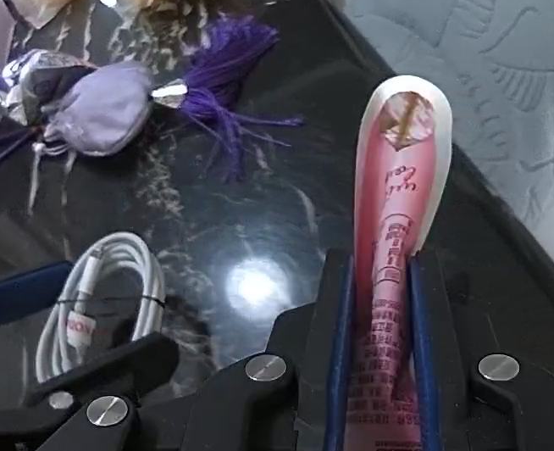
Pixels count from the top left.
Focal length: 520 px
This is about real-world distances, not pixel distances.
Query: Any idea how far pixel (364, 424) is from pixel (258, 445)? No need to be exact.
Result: 3 centimetres.
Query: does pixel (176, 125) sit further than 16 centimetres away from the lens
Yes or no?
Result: Yes.
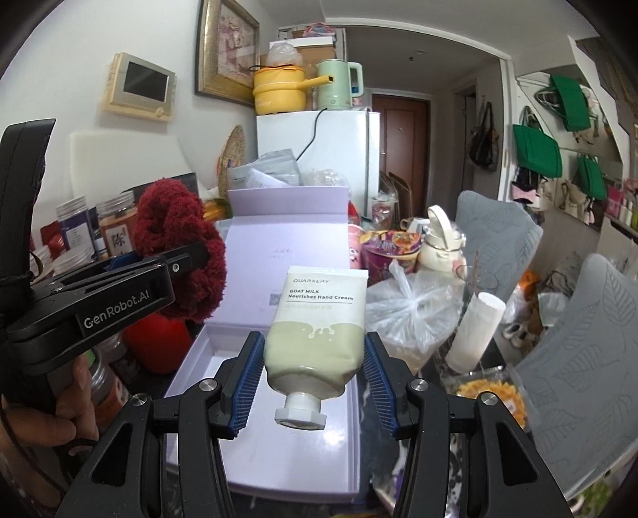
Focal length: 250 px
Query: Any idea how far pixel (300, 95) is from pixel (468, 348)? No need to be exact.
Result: 103 centimetres.
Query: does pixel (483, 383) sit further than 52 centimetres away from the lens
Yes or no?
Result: No.
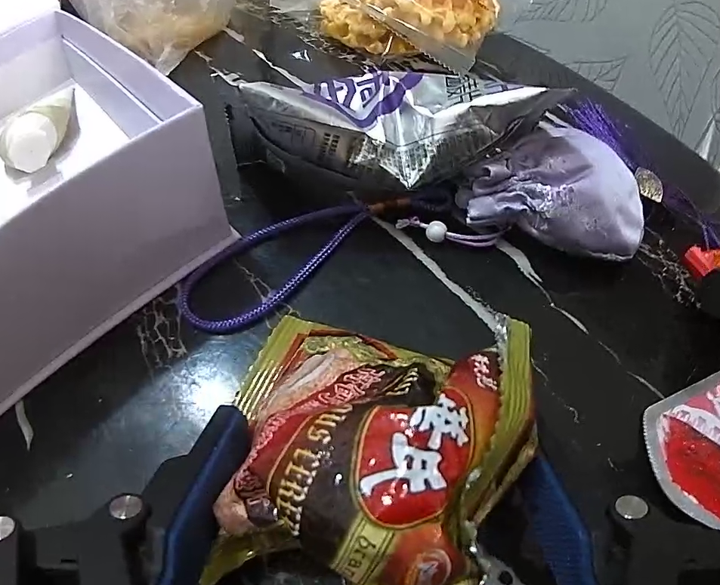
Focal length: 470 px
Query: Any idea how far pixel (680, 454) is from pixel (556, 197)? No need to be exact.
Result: 10 centimetres.
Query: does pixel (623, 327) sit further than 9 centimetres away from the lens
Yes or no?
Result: Yes.
